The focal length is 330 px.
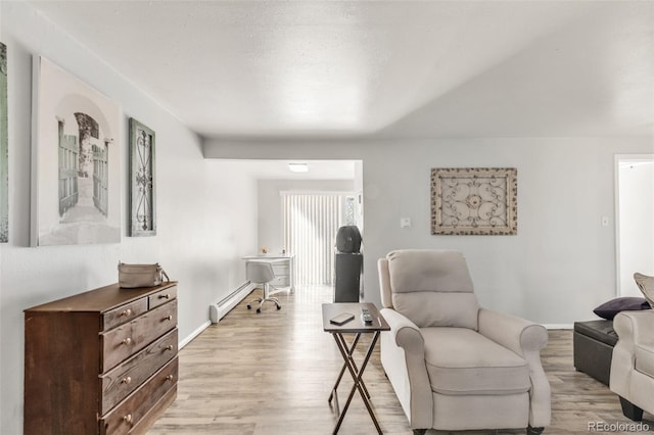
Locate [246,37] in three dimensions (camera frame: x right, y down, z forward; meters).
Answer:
(-0.46, -1.03, 1.91)

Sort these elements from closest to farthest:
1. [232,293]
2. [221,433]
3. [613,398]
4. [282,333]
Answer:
[221,433], [613,398], [282,333], [232,293]

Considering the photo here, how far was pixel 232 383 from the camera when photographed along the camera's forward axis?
2705 millimetres

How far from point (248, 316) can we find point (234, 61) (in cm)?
352

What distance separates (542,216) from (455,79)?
2606mm

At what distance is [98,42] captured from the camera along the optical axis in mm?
2004

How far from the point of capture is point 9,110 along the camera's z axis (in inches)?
61.1

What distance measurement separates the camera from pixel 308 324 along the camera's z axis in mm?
4324

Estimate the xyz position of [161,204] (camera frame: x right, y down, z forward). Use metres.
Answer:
(-1.52, -0.12, 3.09)

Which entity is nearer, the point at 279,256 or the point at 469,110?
the point at 469,110

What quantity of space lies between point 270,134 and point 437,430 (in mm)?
3273

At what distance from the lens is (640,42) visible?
2000 millimetres

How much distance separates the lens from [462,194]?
4.18 m

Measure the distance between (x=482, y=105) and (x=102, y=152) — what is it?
3.08 meters

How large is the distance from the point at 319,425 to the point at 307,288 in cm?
463

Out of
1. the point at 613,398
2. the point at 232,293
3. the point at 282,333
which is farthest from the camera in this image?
the point at 232,293

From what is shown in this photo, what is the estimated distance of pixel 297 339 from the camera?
3736mm

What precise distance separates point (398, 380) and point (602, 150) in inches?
159

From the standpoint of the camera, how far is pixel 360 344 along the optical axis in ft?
11.8

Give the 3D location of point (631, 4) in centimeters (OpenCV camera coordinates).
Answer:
(150, -105, 165)

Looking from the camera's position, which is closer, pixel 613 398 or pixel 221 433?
pixel 221 433

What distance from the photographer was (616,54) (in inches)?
84.8

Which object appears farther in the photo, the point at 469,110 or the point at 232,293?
the point at 232,293
